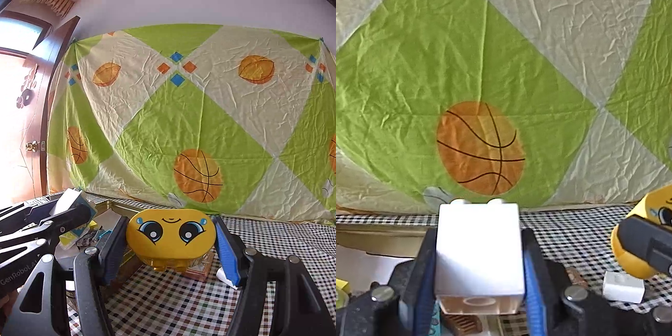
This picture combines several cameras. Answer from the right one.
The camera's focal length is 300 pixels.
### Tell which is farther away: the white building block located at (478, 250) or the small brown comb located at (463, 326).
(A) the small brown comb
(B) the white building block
A

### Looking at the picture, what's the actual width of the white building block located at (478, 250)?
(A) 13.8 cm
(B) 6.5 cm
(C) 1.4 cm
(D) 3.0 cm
D

